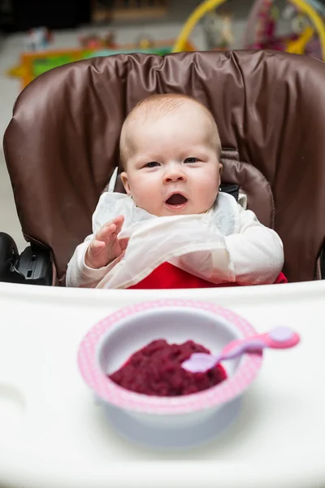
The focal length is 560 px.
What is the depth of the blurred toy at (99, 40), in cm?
361.0
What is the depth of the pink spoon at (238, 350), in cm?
53.6
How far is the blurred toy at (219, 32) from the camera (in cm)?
344.5
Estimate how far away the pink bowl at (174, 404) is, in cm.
56.9
